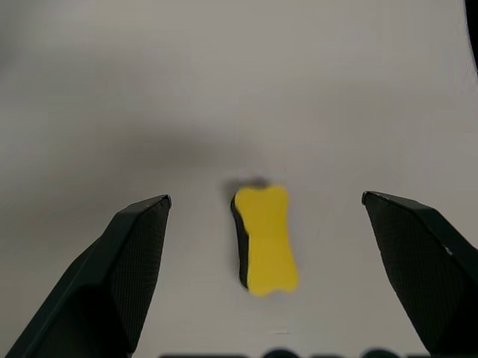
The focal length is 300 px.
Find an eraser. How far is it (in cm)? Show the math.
Location: (266, 239)
Opposite edges: (257, 188), (270, 292)
Size in the image = √((270 - 257)² + (292 - 188)²) = 105 px
True size ≈ 6.6 cm
Depth = focal length · true size / size in the image = 300 · 6.6 / 105 = 18.9 cm
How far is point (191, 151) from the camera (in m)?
0.206
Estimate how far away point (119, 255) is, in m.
0.064
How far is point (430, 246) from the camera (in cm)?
6.8
